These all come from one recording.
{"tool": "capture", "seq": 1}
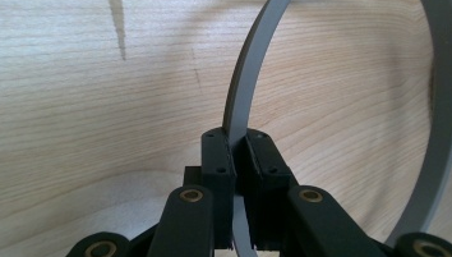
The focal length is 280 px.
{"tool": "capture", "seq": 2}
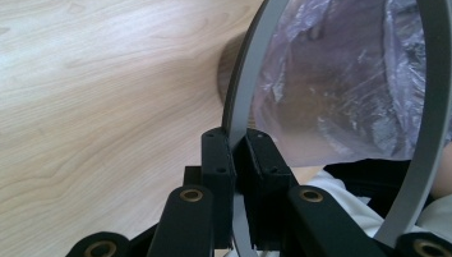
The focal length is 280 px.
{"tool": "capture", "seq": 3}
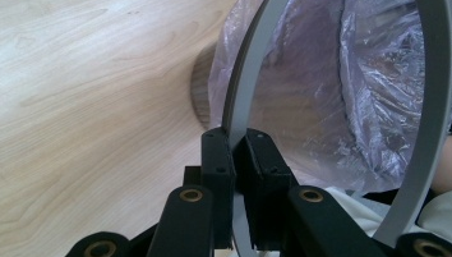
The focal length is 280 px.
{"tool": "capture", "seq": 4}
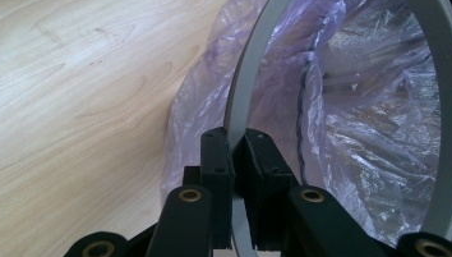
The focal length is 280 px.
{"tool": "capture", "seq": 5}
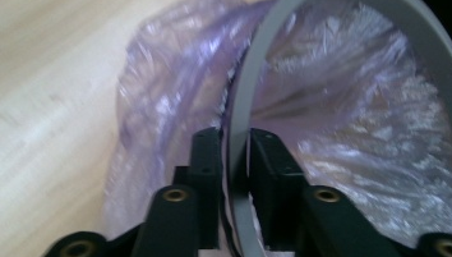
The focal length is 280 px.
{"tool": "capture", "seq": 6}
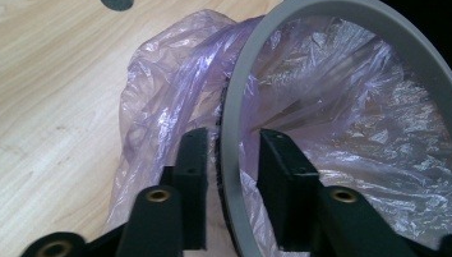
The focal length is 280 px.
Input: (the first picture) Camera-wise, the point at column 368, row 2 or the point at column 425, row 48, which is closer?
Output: the point at column 368, row 2
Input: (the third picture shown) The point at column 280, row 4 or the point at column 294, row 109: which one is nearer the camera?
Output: The point at column 280, row 4, by the look of it.
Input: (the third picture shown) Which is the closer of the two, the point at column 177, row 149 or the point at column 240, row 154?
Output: It's the point at column 240, row 154.
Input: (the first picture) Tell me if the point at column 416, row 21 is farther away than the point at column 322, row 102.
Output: yes
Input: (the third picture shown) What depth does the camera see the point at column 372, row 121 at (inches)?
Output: 8.2in.
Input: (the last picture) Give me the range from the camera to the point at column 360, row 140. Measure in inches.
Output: 8.4in from the camera.
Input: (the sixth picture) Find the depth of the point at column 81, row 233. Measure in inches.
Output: I'd say 11.9in.
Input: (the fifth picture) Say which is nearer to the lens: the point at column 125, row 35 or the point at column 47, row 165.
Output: Looks like the point at column 47, row 165.
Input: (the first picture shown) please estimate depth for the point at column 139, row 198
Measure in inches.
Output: The camera is 5.3in from the point at column 139, row 198.
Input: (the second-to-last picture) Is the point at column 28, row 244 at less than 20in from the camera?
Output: yes
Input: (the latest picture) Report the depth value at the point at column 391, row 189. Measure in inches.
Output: The depth is 8.4in.
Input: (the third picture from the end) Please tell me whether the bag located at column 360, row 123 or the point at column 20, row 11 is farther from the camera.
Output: It would be the point at column 20, row 11.
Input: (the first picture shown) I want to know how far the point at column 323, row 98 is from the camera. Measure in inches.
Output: Its depth is about 7.8in.
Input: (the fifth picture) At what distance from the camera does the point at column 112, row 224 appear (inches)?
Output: It's 12.5in away.
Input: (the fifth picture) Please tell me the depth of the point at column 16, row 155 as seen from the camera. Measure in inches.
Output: It's roughly 11.2in from the lens.
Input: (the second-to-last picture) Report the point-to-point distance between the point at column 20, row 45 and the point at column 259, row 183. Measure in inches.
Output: The distance is about 13.6in.
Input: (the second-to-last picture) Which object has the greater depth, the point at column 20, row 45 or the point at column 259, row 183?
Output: It would be the point at column 20, row 45.
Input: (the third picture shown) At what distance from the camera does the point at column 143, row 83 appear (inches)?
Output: Its depth is about 14.6in.
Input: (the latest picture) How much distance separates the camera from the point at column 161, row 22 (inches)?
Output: I'd say 16.4in.
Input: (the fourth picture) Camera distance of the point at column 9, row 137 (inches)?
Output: Estimated at 11.0in.
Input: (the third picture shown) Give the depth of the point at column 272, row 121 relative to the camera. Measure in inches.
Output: Roughly 8.9in from the viewpoint.
